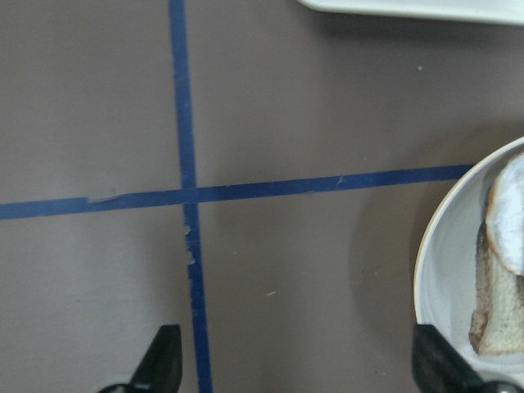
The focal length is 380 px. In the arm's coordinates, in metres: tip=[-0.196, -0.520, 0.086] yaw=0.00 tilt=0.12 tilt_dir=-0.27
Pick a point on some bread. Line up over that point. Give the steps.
Bread: pixel (497, 319)
Spot straight below the gripper: (266, 260)
Offset right in the image ≈ 0.161 m
Offset up in the image ≈ -0.047 m
Image right, in the arm's axes = (cos(yaw), sin(yaw)) = (cos(0.00), sin(0.00)) = (1.000, 0.000)
Image up, in the arm's axes = (-sin(yaw), cos(yaw)) = (0.000, 1.000)
Move = offset right × image right + offset up × image up = 0.161 × (1.000, 0.000) + (-0.047) × (0.000, 1.000) = (0.161, -0.047) m
Target = tip + move = (-0.196, -0.520) + (0.161, -0.047) = (-0.035, -0.567) m
Length of the move = √(0.161² + (-0.047)²) = 0.168 m
Lined up before moving (within 0.02 m)? 0.168 ≥ 0.02, so no
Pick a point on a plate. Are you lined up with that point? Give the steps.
Plate: pixel (444, 294)
Spot straight below the gripper: (266, 260)
Offset right in the image ≈ 0.128 m
Offset up in the image ≈ -0.031 m
Image right, in the arm's axes = (cos(yaw), sin(yaw)) = (cos(0.00), sin(0.00)) = (1.000, 0.000)
Image up, in the arm's axes = (-sin(yaw), cos(yaw)) = (0.000, 1.000)
Move = offset right × image right + offset up × image up = 0.128 × (1.000, 0.000) + (-0.031) × (0.000, 1.000) = (0.128, -0.031) m
Target = tip + move = (-0.196, -0.520) + (0.128, -0.031) = (-0.068, -0.551) m
Length of the move = √(0.128² + (-0.031)²) = 0.132 m
Lined up (within 0.02 m)? 0.132 ≥ 0.02, so no
